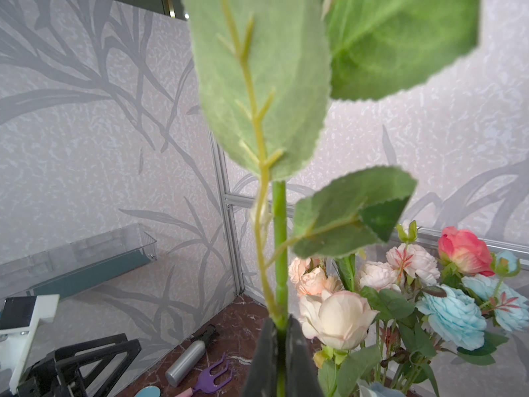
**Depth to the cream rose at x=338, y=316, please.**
The depth is 0.213 m.

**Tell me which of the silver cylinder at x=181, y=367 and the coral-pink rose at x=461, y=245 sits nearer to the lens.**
the coral-pink rose

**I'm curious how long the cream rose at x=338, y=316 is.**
around 0.071 m

